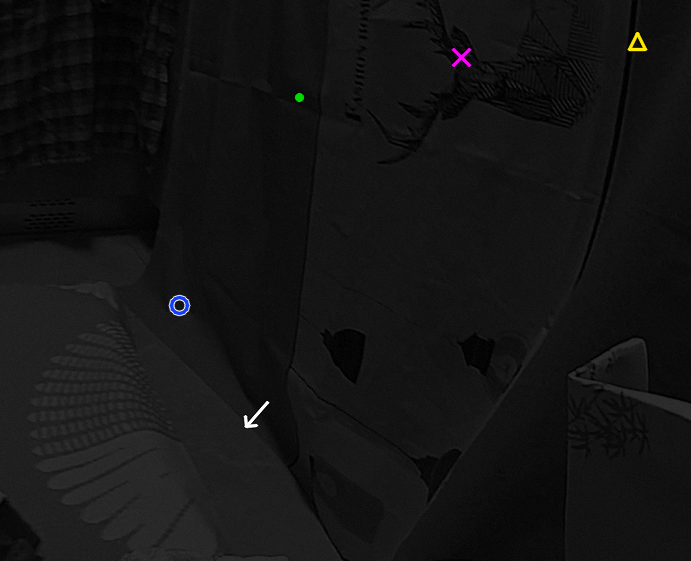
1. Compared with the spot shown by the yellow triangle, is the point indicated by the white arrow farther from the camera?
yes
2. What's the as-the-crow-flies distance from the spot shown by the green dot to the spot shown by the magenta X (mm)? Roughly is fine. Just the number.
241
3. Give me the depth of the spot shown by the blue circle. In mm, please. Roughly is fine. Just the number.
1067
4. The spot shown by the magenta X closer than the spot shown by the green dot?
yes
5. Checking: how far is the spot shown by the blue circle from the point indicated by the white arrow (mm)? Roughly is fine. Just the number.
288
